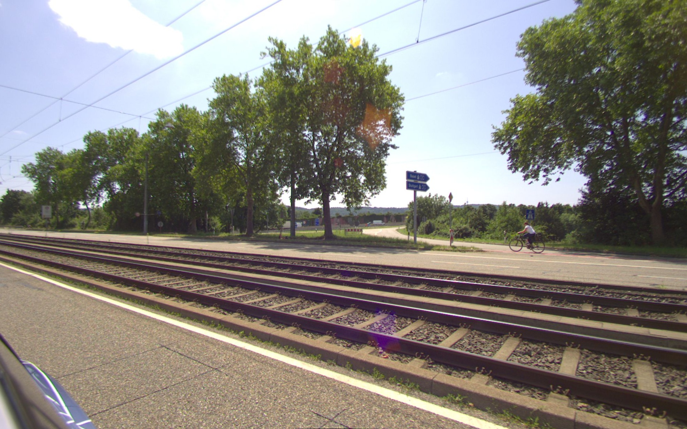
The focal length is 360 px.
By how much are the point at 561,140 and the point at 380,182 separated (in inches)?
615

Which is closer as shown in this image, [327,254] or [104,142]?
[327,254]

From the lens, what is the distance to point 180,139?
51065 millimetres

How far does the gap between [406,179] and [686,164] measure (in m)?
17.3

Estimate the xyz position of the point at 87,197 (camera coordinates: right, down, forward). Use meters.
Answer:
(-43.83, -2.67, 62.54)

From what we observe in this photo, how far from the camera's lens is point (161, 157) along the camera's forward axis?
160ft

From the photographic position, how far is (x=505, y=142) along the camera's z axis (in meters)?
28.3

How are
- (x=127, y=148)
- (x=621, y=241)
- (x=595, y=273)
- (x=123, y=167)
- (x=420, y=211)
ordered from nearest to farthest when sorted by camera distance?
1. (x=595, y=273)
2. (x=621, y=241)
3. (x=123, y=167)
4. (x=127, y=148)
5. (x=420, y=211)

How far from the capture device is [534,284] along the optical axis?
8.26 meters

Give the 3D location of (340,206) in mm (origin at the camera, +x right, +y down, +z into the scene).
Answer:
(193, -658, 32825)

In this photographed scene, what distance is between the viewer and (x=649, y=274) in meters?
10.9

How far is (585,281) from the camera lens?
9097mm

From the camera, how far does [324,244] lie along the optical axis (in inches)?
1008

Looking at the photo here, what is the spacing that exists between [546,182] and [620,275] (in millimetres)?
21098

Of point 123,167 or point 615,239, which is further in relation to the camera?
point 123,167

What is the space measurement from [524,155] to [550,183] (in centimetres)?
424

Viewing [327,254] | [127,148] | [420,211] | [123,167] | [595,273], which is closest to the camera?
[595,273]

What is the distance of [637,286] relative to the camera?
28.2 ft

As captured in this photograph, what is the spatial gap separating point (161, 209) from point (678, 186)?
62.7 m

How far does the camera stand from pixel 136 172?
172 feet

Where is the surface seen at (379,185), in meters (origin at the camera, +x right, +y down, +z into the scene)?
(4.30, -2.85, 37.23)

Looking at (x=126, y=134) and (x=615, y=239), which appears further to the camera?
(x=126, y=134)

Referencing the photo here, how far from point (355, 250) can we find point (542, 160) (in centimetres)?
1953
